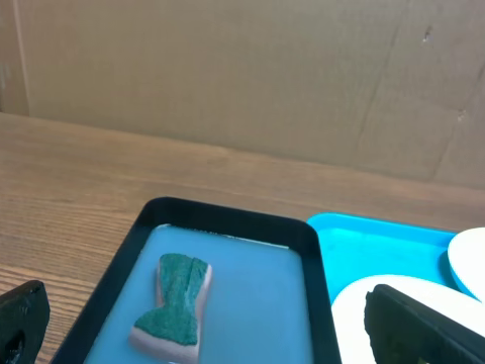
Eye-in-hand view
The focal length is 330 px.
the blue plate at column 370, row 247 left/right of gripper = right
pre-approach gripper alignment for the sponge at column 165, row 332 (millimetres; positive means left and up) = 31, -132
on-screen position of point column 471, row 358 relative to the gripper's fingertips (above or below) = below
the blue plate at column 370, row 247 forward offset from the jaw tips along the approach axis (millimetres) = 250
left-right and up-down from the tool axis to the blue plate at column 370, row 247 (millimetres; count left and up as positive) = -195, -171
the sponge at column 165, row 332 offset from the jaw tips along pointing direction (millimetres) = 97
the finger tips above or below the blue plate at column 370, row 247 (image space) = below
